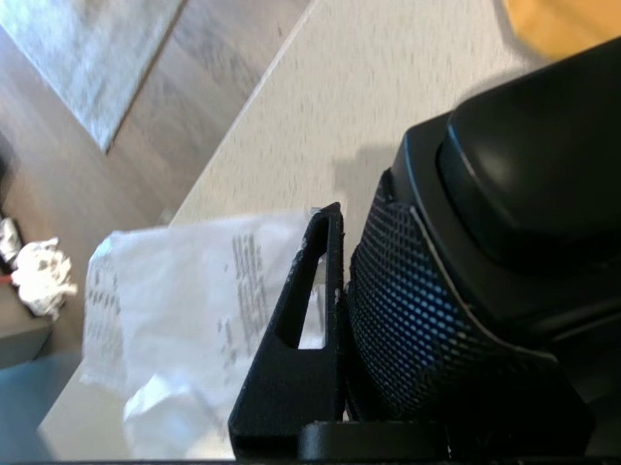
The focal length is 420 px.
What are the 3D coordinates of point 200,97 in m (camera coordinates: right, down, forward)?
(-0.403, -0.500, 1.584)

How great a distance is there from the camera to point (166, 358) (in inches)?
20.48

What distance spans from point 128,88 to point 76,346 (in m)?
1.298

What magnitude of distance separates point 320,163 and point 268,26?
3.891 feet

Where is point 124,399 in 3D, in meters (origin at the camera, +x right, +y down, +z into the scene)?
(-0.250, 0.226, 0.578)

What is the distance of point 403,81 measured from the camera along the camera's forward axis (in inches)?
14.15

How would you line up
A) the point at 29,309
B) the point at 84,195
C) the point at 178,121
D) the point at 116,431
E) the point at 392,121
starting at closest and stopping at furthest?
the point at 392,121
the point at 116,431
the point at 178,121
the point at 84,195
the point at 29,309

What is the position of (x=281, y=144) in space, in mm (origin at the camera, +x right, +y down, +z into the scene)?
(-29, -89, 423)

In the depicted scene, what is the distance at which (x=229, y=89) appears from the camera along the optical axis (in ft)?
4.957

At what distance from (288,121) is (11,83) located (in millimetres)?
2376

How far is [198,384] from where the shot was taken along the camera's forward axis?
19.79 inches

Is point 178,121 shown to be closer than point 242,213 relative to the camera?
No

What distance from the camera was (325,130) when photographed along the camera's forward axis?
0.397 meters

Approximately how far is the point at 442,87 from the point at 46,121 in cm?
223.7

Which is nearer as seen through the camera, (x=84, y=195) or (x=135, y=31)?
(x=135, y=31)

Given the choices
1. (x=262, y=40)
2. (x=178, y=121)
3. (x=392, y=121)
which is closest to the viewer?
(x=392, y=121)

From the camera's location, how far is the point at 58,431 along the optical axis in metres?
0.665

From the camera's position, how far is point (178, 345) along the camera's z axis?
51.1 cm

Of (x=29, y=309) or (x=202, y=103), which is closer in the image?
(x=202, y=103)

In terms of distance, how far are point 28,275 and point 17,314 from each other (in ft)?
0.882

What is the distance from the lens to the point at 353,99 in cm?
38.1

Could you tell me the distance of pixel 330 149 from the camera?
0.396 m

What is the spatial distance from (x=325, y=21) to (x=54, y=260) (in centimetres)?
216.6
